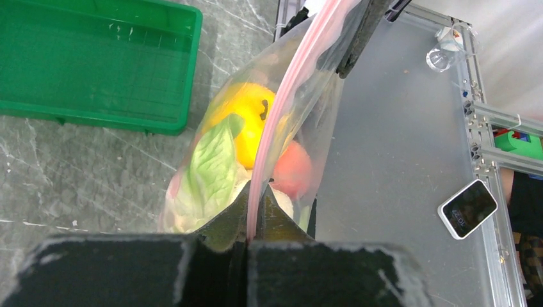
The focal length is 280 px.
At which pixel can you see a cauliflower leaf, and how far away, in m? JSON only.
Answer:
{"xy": [212, 166], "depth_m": 0.177}

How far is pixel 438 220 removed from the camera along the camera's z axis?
565mm

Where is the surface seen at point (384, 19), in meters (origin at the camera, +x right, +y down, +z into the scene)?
(0.301, -0.359, 0.725)

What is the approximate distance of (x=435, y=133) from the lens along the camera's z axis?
0.641 metres

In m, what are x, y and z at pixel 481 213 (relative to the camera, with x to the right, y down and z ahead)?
(0.449, 0.125, 0.583)

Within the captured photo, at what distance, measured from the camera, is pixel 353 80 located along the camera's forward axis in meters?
0.623

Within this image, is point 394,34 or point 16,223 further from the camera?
point 394,34

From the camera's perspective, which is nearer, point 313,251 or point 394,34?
point 313,251

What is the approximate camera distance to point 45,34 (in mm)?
474

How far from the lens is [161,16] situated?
508 millimetres

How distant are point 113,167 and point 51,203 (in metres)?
0.095

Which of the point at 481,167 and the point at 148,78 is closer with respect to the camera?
the point at 148,78

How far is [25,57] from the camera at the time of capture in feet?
1.485

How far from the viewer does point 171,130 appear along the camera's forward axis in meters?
0.420

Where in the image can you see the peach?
[294, 176]

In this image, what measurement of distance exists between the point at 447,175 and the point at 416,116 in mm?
148

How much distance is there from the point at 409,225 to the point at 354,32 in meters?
0.549

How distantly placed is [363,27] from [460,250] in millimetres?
638

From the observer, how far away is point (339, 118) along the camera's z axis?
578 millimetres
